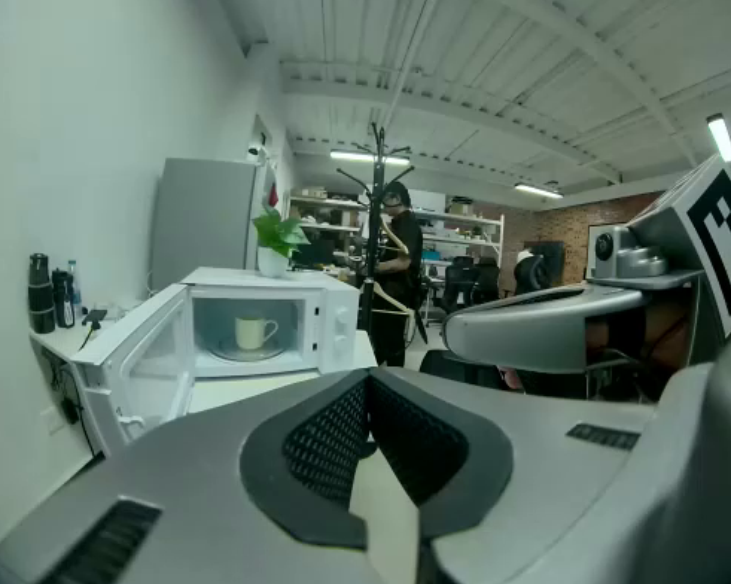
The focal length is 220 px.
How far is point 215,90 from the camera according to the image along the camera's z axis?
97.3 cm

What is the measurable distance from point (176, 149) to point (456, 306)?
3.27m

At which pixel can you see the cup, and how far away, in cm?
(255, 332), 59.2 cm

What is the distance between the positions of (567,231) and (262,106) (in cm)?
578.8

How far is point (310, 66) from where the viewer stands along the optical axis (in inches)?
59.13

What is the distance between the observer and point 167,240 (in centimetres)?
85.9

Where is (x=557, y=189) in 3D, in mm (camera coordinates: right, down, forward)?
(4121, -2033, 3562)

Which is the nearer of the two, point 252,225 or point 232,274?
point 232,274

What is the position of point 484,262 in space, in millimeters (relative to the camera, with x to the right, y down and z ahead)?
(1908, -426, 3317)

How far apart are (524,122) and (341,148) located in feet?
9.19

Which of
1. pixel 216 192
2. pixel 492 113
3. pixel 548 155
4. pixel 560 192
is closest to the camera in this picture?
pixel 216 192

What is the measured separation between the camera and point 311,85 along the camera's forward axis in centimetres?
173.0

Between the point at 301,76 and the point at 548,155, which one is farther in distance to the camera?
the point at 548,155

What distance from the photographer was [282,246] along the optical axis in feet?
1.87

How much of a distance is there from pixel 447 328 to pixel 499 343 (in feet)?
0.11

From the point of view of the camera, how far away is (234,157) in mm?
1310

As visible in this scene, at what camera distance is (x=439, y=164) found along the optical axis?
135.87 inches

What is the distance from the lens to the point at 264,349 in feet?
2.05
